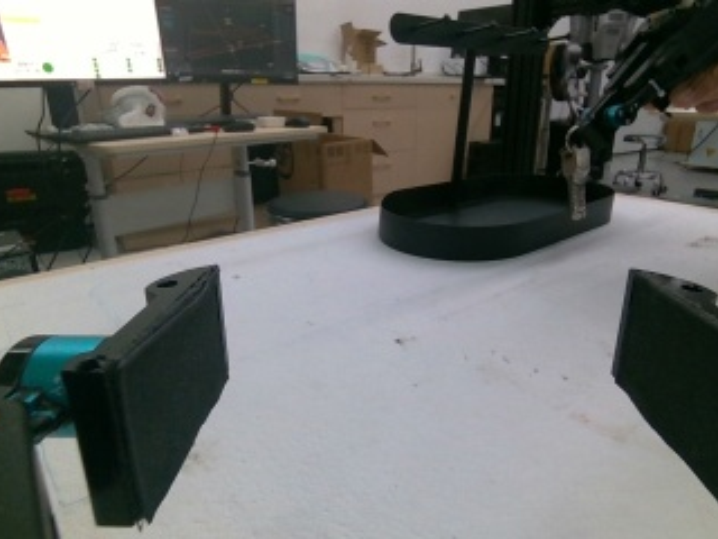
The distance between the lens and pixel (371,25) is 2.6 m.
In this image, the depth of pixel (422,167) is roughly 2.7 m.
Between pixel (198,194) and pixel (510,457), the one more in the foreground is pixel (510,457).
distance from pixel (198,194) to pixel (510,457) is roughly 1.6 m
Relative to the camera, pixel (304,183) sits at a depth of 2.1 m.
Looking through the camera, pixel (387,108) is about 2.5 m away.
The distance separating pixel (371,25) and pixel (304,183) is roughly 1.1 m.
